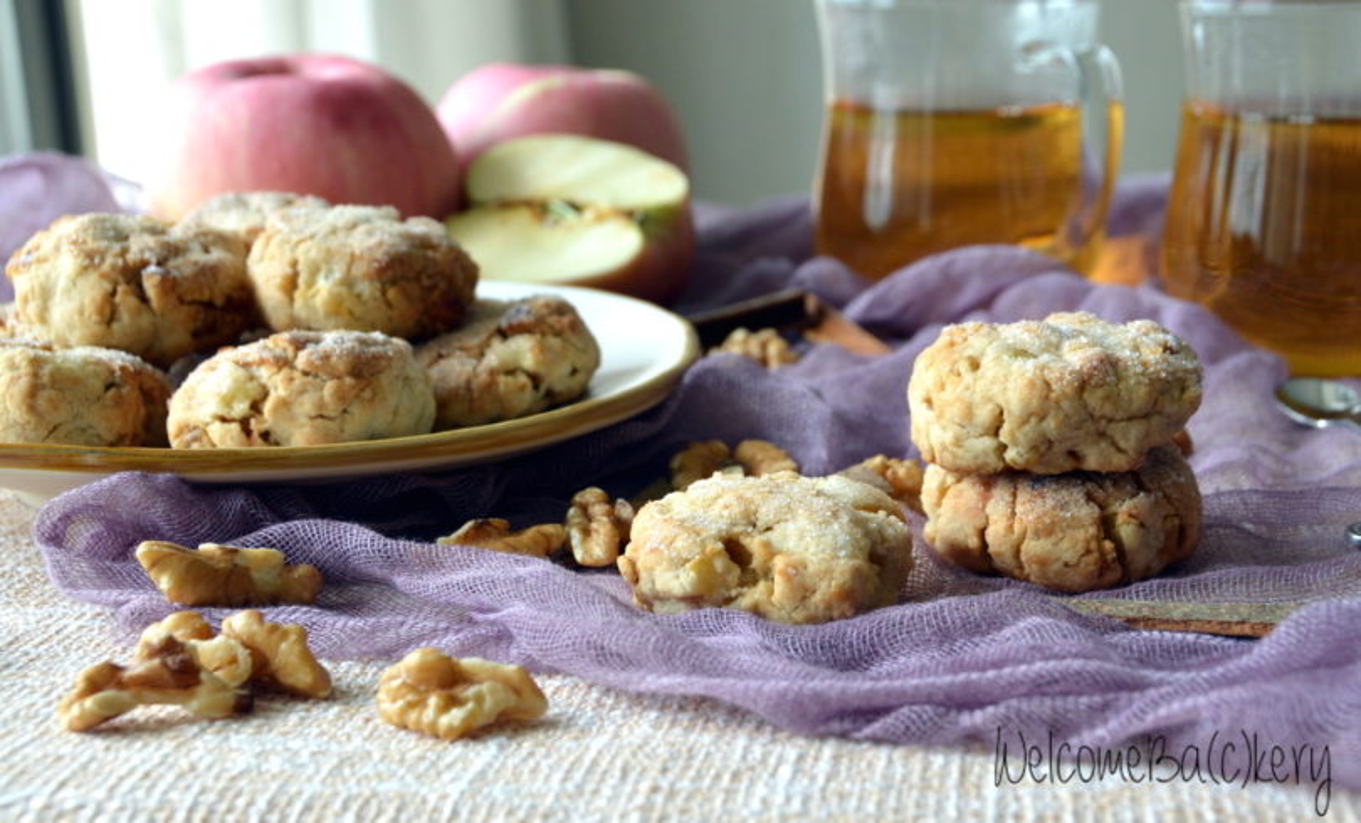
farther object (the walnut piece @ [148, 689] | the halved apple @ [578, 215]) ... halved apple
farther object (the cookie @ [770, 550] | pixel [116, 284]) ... pixel [116, 284]
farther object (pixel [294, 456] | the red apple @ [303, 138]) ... red apple @ [303, 138]
